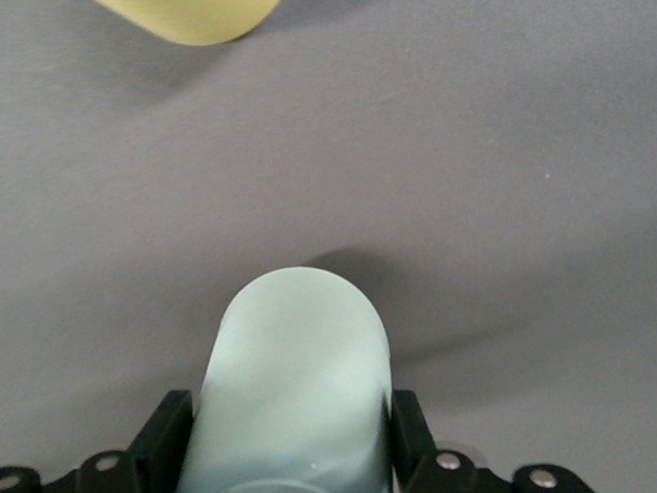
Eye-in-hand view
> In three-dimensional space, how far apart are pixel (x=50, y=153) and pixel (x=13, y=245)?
4.7cm
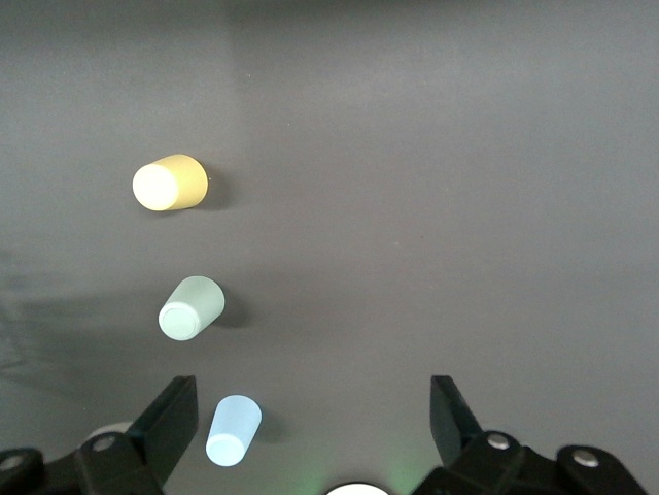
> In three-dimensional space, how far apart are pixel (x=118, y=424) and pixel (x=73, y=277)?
26.3cm
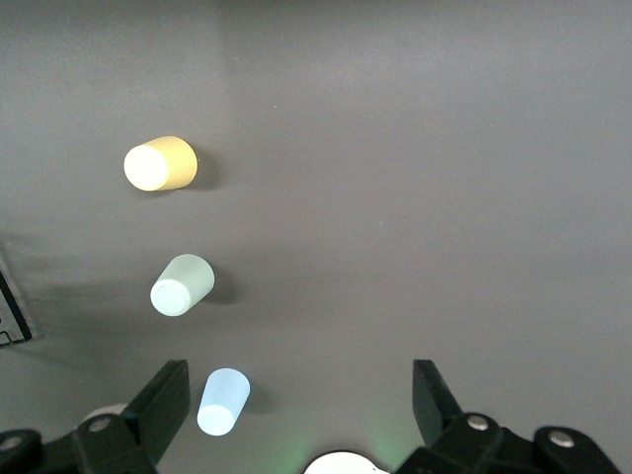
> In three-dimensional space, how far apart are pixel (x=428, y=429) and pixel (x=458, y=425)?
2.5cm
